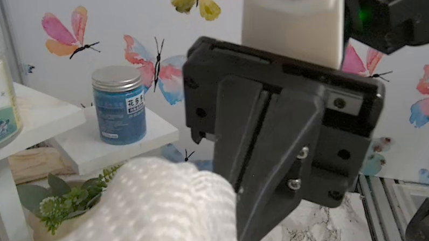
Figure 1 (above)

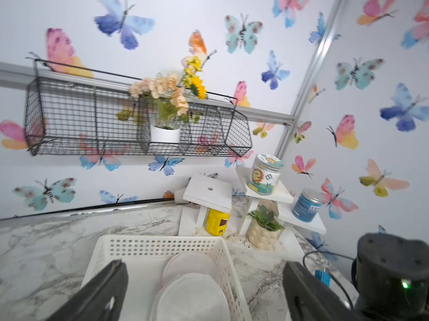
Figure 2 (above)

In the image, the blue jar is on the right.
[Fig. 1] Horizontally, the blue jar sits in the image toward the left.
